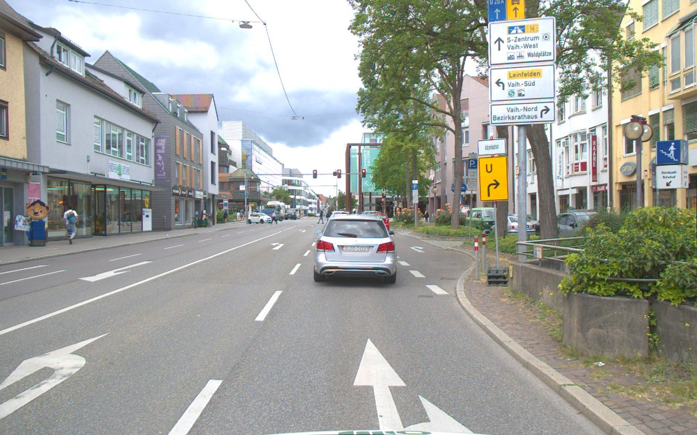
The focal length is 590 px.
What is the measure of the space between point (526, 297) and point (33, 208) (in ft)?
74.4

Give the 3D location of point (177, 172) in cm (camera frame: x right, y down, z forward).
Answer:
(-1503, -338, 4990)

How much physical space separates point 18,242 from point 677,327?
86.6 feet

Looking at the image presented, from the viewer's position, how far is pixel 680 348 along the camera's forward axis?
547cm

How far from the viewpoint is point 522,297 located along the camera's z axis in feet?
32.6

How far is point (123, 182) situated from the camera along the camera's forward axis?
34307 mm

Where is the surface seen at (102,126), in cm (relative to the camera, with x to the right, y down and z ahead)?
(-1470, -487, 3424)

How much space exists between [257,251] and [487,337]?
50.5ft

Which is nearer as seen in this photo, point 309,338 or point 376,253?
point 309,338

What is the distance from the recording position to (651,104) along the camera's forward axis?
33.7 metres

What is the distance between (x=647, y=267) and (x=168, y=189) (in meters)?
45.4

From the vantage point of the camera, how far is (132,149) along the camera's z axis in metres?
39.4

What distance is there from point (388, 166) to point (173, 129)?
897 inches

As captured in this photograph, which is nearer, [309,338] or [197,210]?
[309,338]

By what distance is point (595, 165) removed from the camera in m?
40.2

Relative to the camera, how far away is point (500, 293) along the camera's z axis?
11.1 m

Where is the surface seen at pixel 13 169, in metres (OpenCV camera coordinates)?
(-13.73, -1.70, 23.62)

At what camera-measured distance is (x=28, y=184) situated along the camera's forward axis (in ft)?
83.8

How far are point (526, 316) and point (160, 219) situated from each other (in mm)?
43160

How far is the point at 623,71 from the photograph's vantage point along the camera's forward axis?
1665cm

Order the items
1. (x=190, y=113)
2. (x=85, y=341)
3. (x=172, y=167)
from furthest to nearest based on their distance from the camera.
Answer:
(x=190, y=113) → (x=172, y=167) → (x=85, y=341)

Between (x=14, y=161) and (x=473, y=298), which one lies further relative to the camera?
(x=14, y=161)

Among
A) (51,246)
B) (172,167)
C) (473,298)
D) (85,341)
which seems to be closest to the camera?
(85,341)
